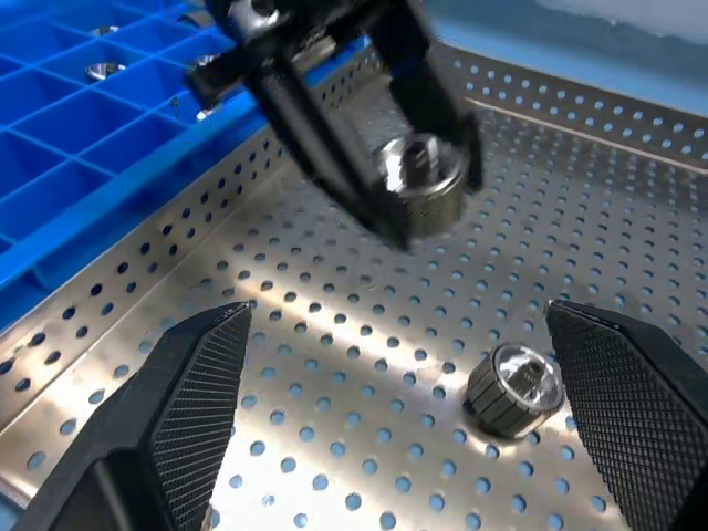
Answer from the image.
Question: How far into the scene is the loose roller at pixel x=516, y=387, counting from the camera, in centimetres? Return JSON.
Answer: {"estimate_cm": 19.8}

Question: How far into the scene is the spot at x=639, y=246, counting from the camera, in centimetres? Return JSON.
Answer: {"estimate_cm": 31.3}

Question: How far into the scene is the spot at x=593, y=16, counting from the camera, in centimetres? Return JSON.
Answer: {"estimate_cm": 55.8}

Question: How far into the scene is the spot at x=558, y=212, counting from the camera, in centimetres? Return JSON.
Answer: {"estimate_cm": 33.3}

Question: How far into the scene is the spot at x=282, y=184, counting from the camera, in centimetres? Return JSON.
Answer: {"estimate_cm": 31.9}

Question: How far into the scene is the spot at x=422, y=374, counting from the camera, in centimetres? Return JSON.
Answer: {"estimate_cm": 23.0}

